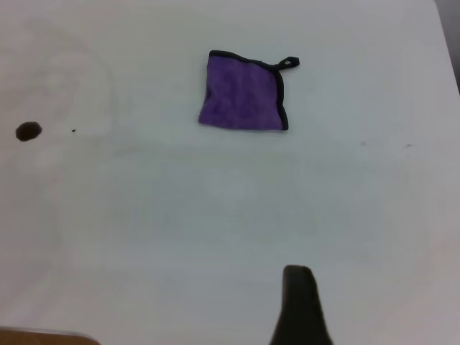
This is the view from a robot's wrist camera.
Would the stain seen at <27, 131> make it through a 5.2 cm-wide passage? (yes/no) Yes.
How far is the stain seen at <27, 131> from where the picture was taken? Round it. About 56 cm.
